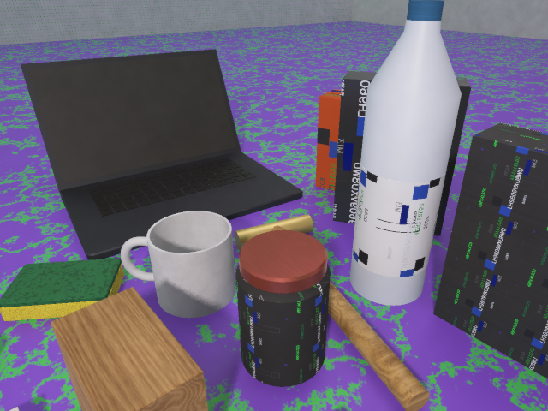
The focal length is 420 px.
The point at x=381, y=50 — depth?
2.221 m.

Which of the hammer @ x=355, y=327 and the point at x=157, y=223 is the camera farther from?
The point at x=157, y=223.

depth of the point at x=431, y=208
0.421 m.

